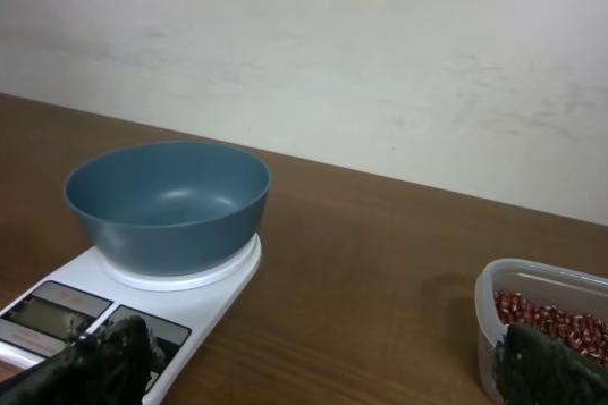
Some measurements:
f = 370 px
Prompt: If the bowl @ (167, 197) swapped spots with whatever lies at the centre of the frame, would the bowl @ (167, 197) head right or left? Answer in JSON.
Response: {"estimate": "right"}

Prompt: With the camera held level facing south, which way from centre lies the bowl @ (167, 197), west or east? Answer in JSON.
Response: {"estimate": "east"}

